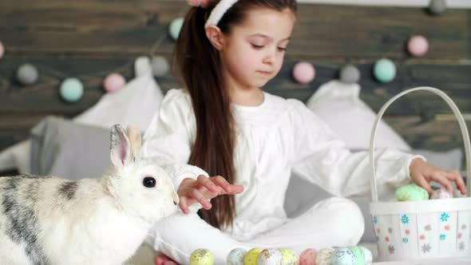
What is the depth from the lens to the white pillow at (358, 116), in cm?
266.5
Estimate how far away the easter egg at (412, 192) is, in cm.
191.5
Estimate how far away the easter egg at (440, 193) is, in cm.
192.0
